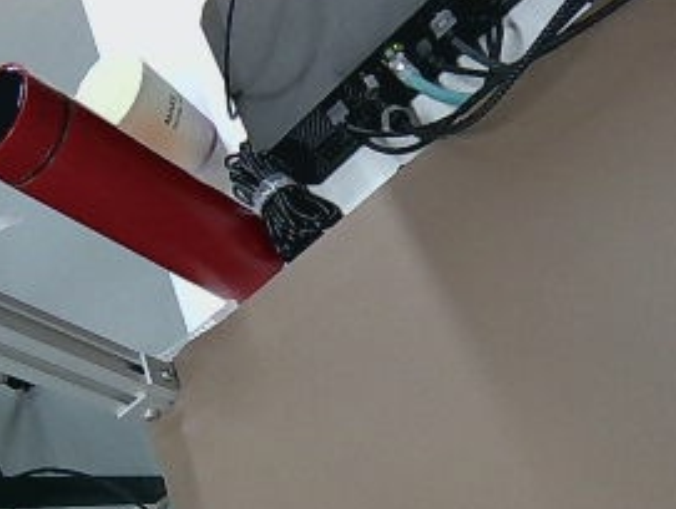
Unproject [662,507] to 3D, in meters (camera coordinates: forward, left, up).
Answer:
(0.498, -0.143, -0.111)

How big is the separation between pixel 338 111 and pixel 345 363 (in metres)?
0.195

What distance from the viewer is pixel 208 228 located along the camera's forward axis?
2.522 ft

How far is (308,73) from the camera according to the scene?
2.566 ft

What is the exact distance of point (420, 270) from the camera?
64.0cm

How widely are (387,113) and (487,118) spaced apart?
0.090m

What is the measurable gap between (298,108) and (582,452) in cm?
33.7

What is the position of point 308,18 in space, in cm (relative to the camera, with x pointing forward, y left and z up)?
(80.2, 2.0, 15.6)

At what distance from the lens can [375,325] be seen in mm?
645

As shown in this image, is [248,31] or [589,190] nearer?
[589,190]

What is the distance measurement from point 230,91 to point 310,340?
237 millimetres

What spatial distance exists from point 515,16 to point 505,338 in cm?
26.0

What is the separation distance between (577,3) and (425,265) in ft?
0.511

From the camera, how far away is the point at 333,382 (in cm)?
64.8

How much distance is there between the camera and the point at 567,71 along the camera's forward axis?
629 mm

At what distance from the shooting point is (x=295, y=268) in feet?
2.291

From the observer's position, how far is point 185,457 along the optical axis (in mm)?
696

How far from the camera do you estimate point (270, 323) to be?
0.696 meters

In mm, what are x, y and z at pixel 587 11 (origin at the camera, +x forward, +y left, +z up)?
(631, -133, 128)
